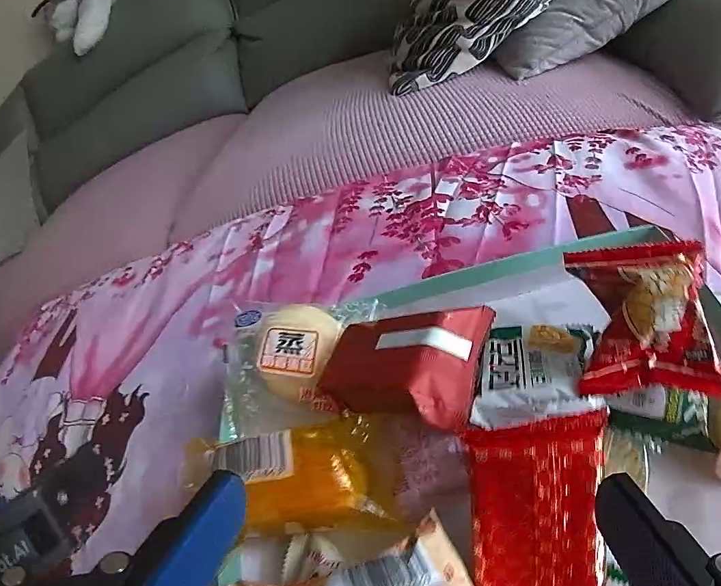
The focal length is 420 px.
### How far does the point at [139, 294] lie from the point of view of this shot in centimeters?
41.8 cm

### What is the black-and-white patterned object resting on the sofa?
A cushion

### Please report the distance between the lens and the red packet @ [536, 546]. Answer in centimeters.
12.6 cm

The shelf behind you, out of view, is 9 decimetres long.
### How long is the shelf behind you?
9 decimetres

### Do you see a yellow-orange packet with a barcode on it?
Yes, there is one

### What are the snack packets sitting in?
A pale green box or tray

